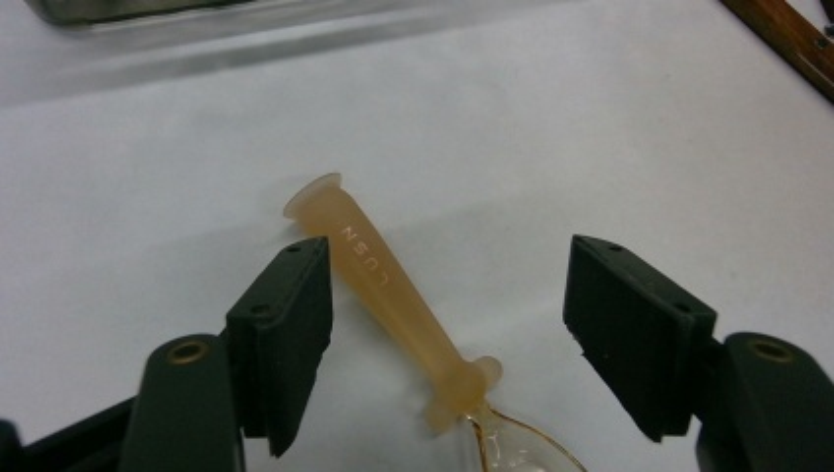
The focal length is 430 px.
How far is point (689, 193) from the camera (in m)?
0.167
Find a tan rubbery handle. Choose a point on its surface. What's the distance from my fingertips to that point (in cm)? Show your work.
Where the fingertips would meet: pixel (455, 260), depth ≈ 11.2 cm
Tan rubbery handle: pixel (325, 211), depth ≈ 13.4 cm
Ahead = object depth − fingertip depth = 13.4 − 11.2 = 2.2 cm
Right of the fingertips ≈ -3.9 cm
Down from the fingertips ≈ -1.4 cm
Distance = √(ahead² + right² + down²) = √(2.2² + (-3.9)² + (-1.4)²) = 4.7 cm
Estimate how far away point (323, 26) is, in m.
0.158
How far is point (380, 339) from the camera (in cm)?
13.0
